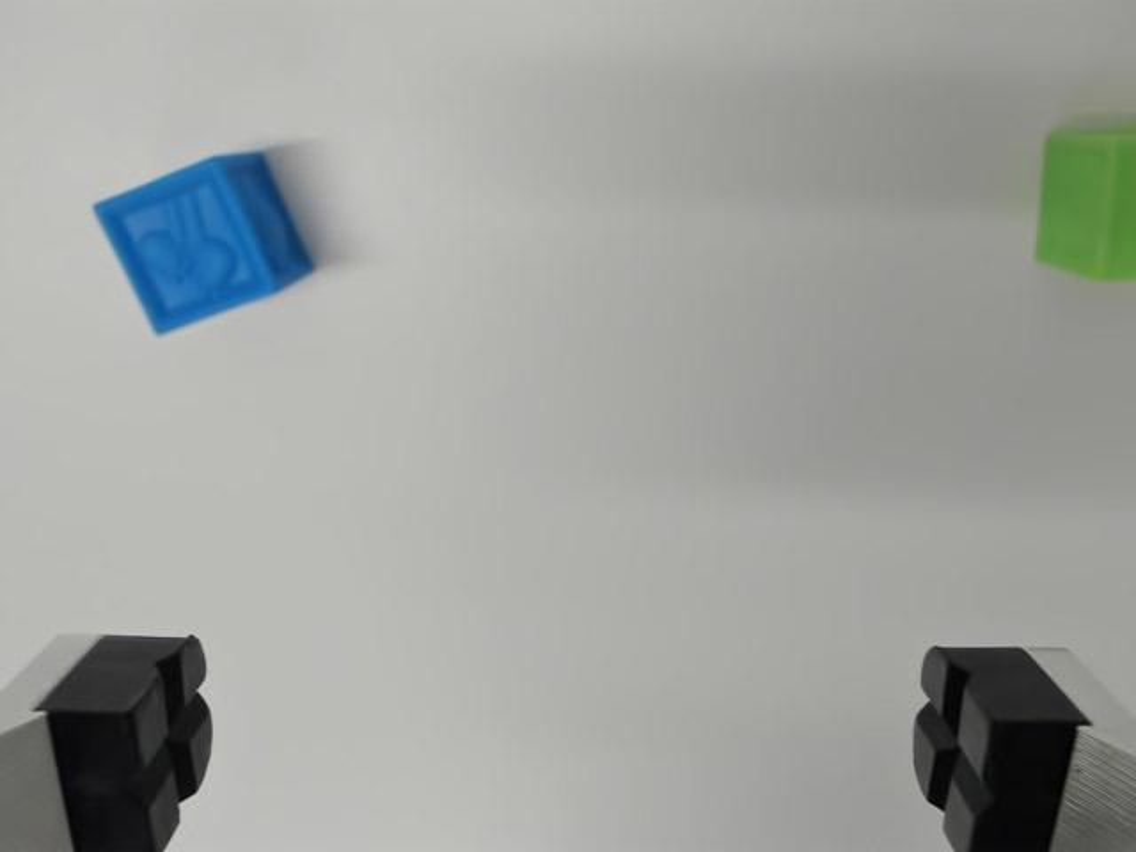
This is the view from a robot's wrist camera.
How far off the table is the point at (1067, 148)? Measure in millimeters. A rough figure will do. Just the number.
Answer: 21
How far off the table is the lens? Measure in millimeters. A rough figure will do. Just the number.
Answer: 403
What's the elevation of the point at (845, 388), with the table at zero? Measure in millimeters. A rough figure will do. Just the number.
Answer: 0
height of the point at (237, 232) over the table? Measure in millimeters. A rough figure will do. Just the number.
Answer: 49
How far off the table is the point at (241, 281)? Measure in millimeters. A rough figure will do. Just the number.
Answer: 50
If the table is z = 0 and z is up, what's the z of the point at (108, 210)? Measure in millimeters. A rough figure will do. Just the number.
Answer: 50
